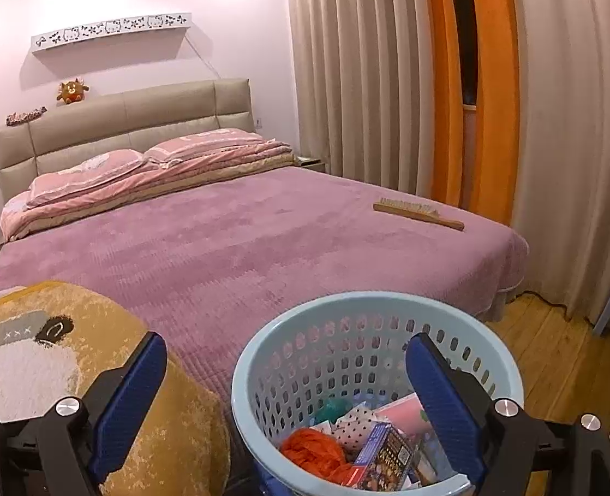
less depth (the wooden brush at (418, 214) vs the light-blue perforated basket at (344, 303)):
the light-blue perforated basket
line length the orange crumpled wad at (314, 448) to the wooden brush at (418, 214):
91 cm
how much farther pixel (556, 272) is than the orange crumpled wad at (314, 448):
105 cm
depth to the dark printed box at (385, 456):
28 cm
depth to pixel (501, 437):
6 cm
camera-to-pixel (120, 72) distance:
190 cm
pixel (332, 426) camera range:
37 cm
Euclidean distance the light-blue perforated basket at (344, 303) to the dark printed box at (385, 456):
18 cm
